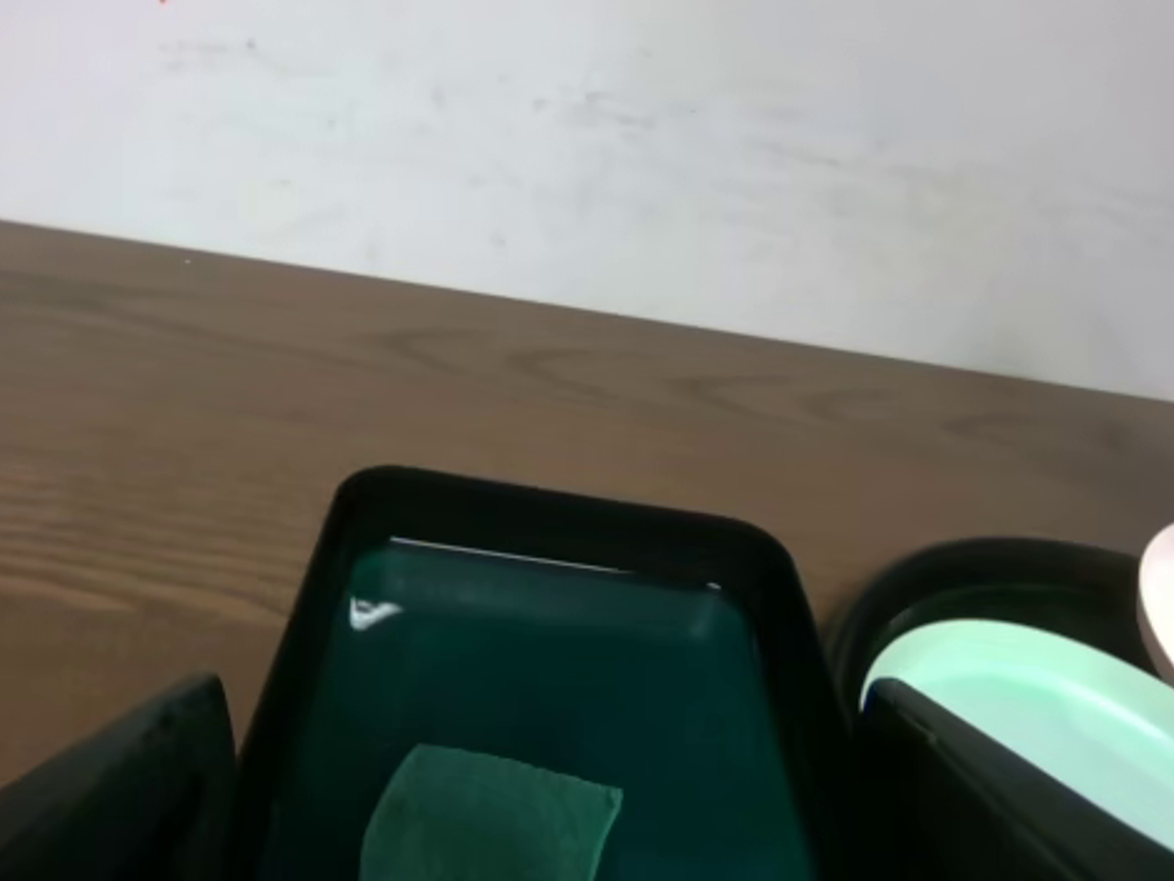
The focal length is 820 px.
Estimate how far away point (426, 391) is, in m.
0.478
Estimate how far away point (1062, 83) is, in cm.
55.4
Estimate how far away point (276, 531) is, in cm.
35.4
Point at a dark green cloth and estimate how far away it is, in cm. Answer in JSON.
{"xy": [479, 819], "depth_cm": 22.4}
